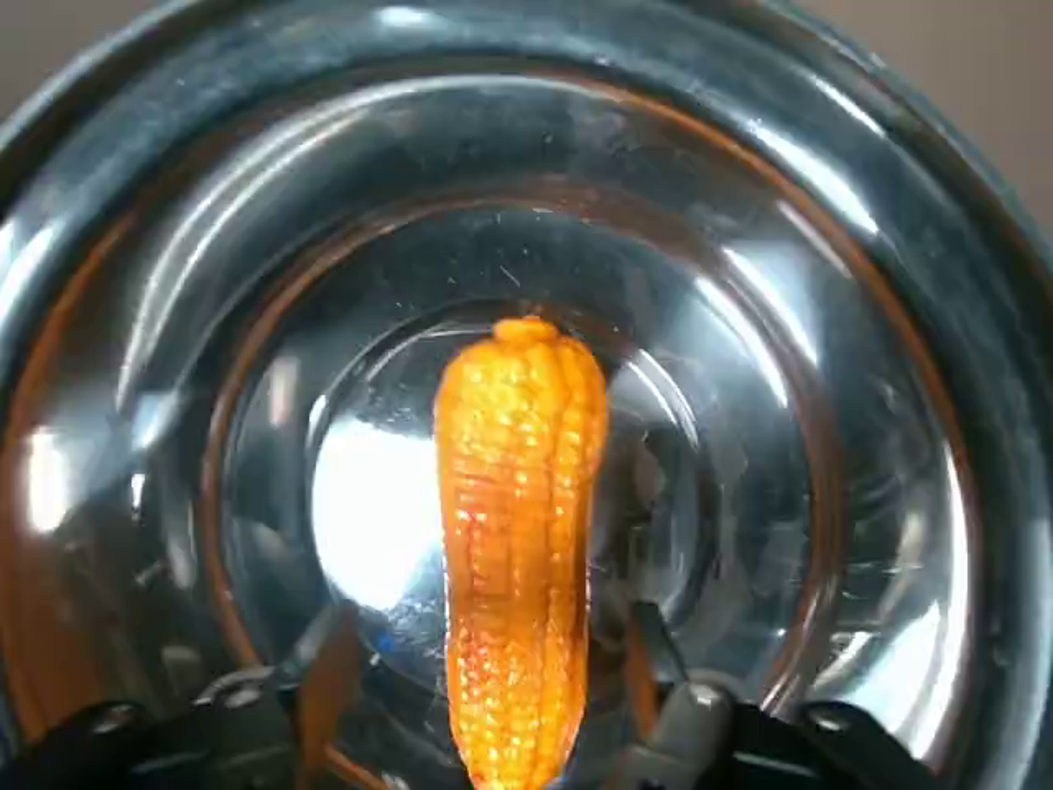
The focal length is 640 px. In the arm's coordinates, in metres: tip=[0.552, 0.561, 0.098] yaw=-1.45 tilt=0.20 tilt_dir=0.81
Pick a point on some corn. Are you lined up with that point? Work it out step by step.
Corn: pixel (519, 543)
Where the gripper would land: (493, 621)
Offset right in the image ≈ 0.007 m
Offset up in the image ≈ 0.020 m
Image right, in the arm's axes = (cos(yaw), sin(yaw)) = (cos(-1.45), sin(-1.45)) = (0.121, -0.993)
Image up, in the arm's axes = (-sin(yaw), cos(yaw)) = (0.993, 0.121)
Move = offset right × image right + offset up × image up = 0.007 × (0.121, -0.993) + 0.020 × (0.993, 0.121) = (0.021, -0.005) m
Goal = tip + move = (0.552, 0.561) + (0.021, -0.005) = (0.573, 0.556) m
Length of the move = √(0.021² + (-0.005)²) = 0.022 m
Lined up (within 0.02 m)? 0.022 ≥ 0.02, so no
